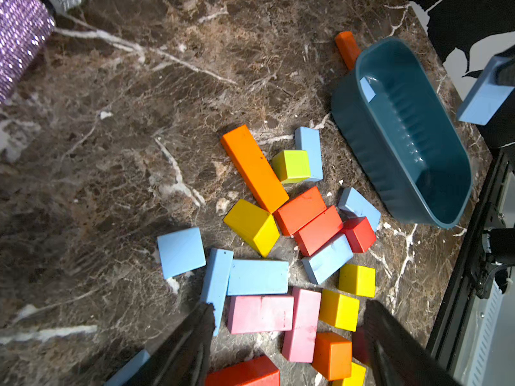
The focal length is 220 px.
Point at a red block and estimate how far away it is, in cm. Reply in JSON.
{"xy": [324, 227], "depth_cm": 24.9}
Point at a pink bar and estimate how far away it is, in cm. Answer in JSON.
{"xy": [298, 343], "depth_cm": 20.8}
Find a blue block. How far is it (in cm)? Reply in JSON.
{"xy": [180, 247], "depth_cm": 16.5}
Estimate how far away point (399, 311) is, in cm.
30.1
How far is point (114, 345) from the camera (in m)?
0.159
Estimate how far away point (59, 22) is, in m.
0.179
